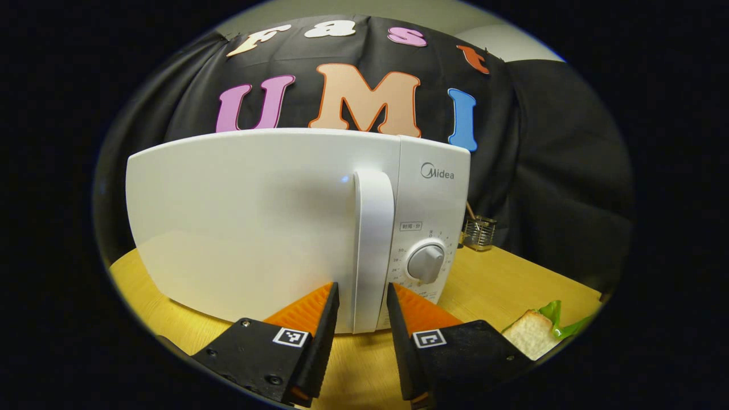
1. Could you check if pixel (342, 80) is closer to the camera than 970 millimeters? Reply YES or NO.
YES
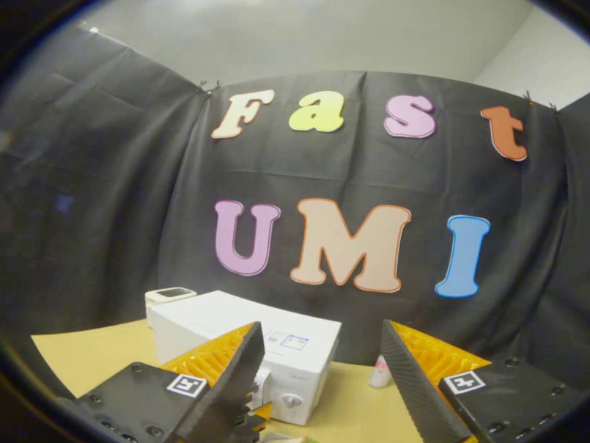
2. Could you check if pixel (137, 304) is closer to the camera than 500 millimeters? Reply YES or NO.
NO
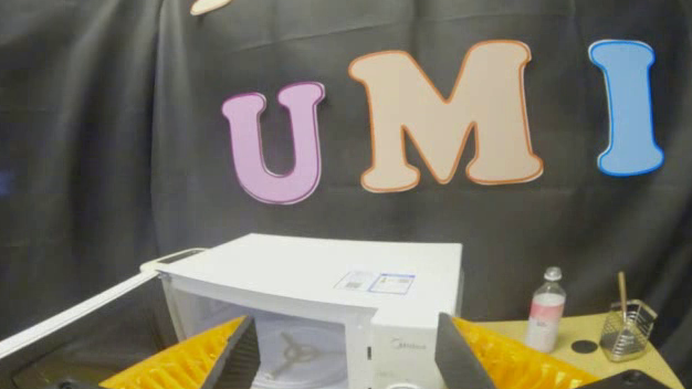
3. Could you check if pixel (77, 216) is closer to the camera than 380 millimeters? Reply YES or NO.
NO
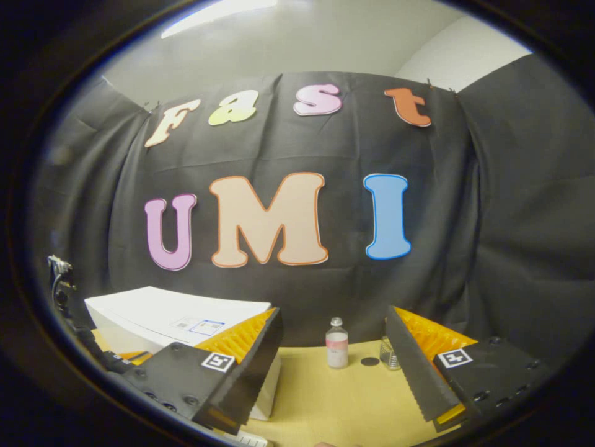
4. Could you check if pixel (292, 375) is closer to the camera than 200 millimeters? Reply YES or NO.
NO
